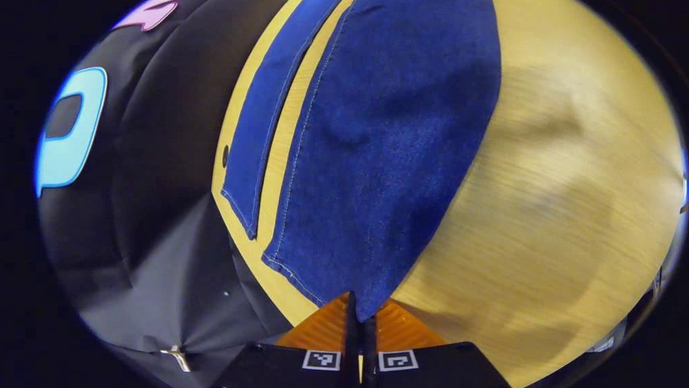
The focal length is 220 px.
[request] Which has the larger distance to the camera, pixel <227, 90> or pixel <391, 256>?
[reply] pixel <227, 90>
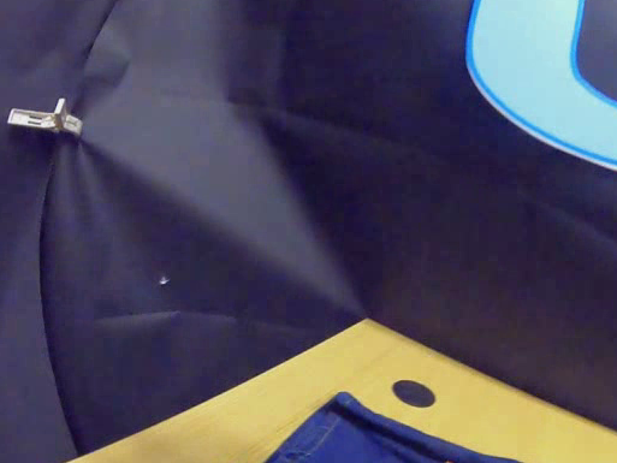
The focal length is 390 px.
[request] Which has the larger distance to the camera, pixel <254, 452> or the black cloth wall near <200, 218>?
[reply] black cloth wall near <200, 218>
